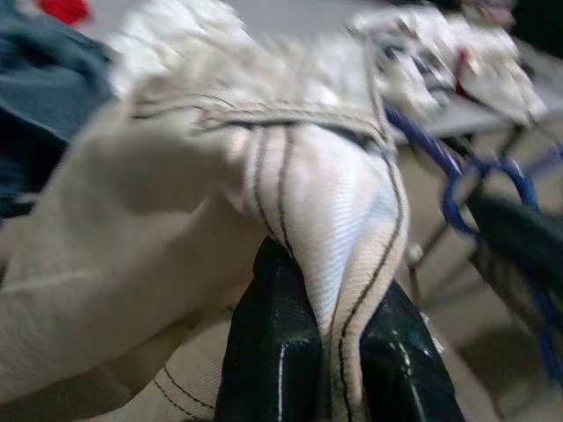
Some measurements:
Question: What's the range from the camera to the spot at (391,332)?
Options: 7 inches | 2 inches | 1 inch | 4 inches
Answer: 2 inches

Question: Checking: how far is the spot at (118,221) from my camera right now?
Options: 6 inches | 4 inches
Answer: 6 inches

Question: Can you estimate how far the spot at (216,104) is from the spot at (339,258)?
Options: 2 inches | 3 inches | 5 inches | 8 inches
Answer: 3 inches

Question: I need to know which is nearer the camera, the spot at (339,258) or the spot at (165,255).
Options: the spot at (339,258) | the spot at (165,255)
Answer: the spot at (339,258)

